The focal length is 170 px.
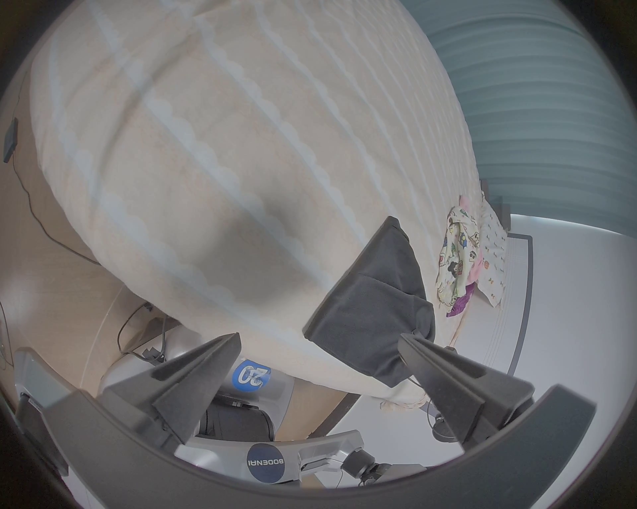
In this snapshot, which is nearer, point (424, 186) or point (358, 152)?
point (358, 152)

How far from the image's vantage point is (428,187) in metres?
0.33

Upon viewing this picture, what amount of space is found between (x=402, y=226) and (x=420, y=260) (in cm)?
12.1

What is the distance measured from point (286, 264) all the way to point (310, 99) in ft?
0.59

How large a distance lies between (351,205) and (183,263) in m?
0.18

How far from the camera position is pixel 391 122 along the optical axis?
230 millimetres

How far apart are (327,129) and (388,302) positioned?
24.7 centimetres

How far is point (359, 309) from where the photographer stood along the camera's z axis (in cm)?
22.1

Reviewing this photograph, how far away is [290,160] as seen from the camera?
0.15 metres

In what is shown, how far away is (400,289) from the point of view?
0.860ft

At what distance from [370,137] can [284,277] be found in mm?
219

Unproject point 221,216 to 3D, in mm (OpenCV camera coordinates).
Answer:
(-77, -30, 125)

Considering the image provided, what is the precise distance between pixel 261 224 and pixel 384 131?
23.6 cm

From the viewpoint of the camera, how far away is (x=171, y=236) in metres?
0.10

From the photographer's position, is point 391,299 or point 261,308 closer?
point 261,308

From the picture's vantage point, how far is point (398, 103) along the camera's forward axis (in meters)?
0.24

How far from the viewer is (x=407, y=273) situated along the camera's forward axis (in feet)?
0.89

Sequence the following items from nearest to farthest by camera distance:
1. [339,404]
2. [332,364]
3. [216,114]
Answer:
[216,114]
[332,364]
[339,404]

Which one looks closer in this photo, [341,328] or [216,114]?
[216,114]

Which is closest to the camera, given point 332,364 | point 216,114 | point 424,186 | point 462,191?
point 216,114

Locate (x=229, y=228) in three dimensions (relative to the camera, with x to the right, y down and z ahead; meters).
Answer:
(-0.072, -0.021, 0.131)

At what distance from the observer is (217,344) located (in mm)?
75

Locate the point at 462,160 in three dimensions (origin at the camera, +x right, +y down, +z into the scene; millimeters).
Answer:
(633, -410, 549)
